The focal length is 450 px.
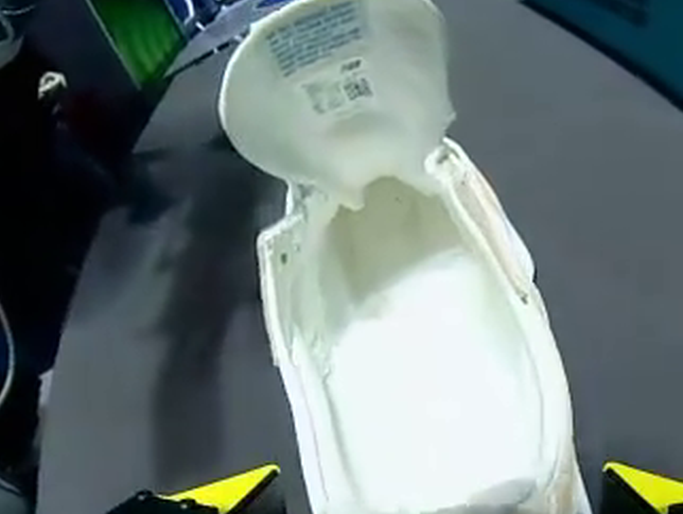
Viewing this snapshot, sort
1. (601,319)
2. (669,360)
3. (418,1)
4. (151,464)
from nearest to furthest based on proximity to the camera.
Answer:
(418,1), (669,360), (601,319), (151,464)

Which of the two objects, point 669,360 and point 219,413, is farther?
point 219,413

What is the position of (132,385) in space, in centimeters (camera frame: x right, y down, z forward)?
(-16.4, 9.0, 31.0)

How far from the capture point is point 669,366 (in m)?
0.17

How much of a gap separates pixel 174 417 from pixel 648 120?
1.331 ft

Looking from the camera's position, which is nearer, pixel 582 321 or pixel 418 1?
pixel 418 1

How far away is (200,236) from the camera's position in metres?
0.39

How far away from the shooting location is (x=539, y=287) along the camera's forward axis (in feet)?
0.74

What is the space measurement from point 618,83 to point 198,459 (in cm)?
43.5

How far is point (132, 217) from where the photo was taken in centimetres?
49.2

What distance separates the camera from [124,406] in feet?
0.98

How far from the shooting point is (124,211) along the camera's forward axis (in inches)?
20.39

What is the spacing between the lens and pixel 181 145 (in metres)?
0.57

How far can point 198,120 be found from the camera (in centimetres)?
61.4

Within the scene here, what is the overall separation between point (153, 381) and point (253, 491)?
236mm

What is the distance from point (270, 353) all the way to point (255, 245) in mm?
105

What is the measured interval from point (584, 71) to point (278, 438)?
0.40 m

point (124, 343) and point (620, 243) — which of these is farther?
point (124, 343)

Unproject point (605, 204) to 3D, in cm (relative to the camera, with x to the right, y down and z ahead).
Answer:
(16.0, -3.6, 24.4)

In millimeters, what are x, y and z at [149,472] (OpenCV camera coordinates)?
(-133, 132, 252)

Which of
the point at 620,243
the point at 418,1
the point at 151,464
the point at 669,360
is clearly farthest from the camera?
the point at 151,464

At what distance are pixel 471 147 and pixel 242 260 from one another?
7.62 inches

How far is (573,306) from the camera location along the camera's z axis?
0.688 ft
